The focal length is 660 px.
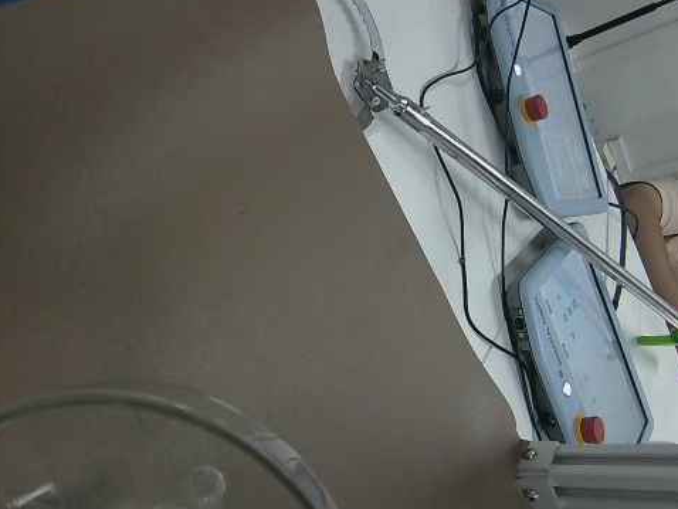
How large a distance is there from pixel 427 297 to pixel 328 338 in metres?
0.094

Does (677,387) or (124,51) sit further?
(677,387)

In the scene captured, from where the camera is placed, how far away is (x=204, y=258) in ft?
0.922

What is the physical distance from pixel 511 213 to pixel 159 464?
59.1 centimetres

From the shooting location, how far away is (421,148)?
631 mm

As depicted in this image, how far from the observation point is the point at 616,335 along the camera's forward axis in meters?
0.831

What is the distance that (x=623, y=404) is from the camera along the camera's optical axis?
2.640 ft

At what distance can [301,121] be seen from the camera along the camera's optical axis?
34.5 centimetres

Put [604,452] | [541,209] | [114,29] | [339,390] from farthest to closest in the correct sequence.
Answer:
[541,209] > [604,452] > [339,390] > [114,29]

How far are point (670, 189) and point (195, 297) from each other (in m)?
1.305

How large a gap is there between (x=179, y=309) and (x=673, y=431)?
975 millimetres

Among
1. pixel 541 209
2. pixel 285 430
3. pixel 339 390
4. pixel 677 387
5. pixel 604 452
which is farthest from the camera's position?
pixel 677 387

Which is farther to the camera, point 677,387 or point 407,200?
point 677,387

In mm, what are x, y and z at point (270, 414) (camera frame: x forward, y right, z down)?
(291, -31, 71)

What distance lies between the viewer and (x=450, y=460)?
38.6 cm

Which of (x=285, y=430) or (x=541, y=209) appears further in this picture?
(x=541, y=209)

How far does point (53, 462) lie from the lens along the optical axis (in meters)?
0.206

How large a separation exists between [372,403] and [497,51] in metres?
0.530

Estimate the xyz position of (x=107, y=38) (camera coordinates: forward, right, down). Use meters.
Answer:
(0.265, -0.094, -0.088)

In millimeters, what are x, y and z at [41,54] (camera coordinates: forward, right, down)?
(242, -111, -75)

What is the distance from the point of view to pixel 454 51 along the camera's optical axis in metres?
0.724

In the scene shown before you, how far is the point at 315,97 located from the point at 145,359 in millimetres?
177

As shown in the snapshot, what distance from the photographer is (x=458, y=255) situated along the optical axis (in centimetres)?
64.5
